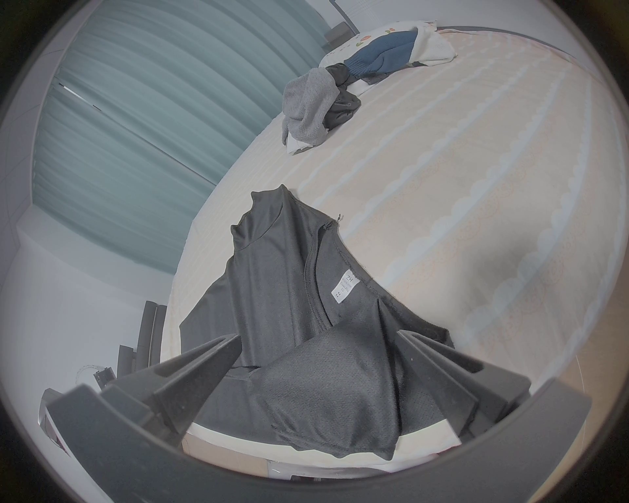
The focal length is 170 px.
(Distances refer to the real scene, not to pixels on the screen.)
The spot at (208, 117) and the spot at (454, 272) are 171.1 cm apart.
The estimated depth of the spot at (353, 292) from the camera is 15.8 cm.
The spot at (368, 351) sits 12.5 cm from the camera.
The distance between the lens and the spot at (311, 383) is 14.2 cm.
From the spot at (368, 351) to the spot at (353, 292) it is 5.5 cm.
